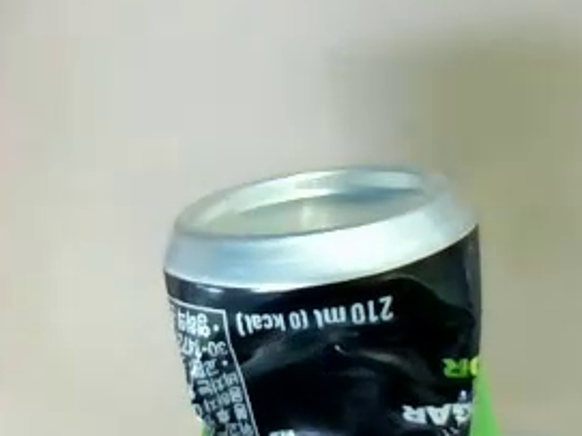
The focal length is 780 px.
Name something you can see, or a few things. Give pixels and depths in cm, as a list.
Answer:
- dented can (331, 379): 10.5 cm

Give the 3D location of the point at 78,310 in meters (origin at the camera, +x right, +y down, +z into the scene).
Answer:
(-0.079, 0.034, 0.283)

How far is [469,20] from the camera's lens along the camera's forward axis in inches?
8.72

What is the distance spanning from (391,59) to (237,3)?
50 millimetres

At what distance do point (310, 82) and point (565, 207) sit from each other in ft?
0.288

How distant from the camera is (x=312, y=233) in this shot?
10.4 centimetres

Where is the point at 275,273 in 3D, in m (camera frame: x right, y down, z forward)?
(-0.002, 0.007, 0.103)

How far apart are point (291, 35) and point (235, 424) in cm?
15.1

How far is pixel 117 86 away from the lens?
251 millimetres

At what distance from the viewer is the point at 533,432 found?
0.260 metres

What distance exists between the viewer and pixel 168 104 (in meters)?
0.249

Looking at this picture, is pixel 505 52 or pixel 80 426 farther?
pixel 80 426

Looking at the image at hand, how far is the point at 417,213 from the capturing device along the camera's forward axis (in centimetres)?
10.6

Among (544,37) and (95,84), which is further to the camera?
(95,84)

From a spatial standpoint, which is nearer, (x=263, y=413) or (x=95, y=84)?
(x=263, y=413)

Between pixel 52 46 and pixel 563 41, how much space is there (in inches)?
6.45

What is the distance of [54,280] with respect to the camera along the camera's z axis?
0.922ft

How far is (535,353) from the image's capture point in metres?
0.250
